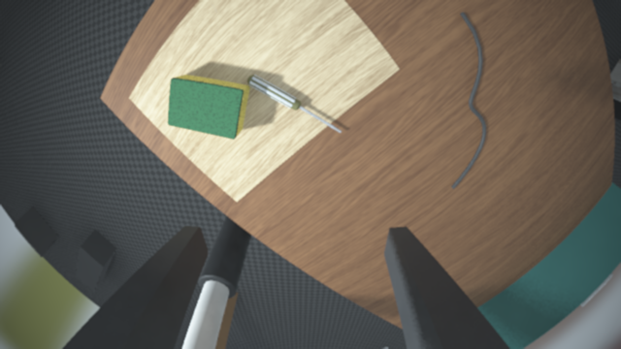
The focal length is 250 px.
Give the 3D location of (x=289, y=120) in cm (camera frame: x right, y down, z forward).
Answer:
(-2.9, -7.4, 33.3)

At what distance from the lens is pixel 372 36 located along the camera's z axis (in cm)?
27.7

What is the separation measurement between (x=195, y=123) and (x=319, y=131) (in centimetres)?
16.9

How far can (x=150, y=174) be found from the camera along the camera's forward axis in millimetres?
1386

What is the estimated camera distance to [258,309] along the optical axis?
2061 mm

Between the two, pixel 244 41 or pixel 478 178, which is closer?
pixel 244 41

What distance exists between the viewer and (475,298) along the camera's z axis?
0.572m

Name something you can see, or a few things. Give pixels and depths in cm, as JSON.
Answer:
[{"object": "sponge", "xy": [208, 106], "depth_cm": 28.3}, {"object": "screwdriver", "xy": [281, 97], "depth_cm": 30.3}]

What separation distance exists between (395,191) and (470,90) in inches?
7.95

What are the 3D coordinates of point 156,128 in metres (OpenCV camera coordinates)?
(-0.243, -0.073, 0.335)

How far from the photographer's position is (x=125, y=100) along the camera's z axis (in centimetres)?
31.0

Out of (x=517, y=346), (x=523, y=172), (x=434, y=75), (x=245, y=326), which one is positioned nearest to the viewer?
(x=434, y=75)

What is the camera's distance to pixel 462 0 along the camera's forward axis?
0.241m

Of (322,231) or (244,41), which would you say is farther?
(322,231)

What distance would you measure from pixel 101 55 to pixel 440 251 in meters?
1.859

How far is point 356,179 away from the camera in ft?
1.237

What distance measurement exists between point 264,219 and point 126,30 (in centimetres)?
140.7

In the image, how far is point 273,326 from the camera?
7.288 ft
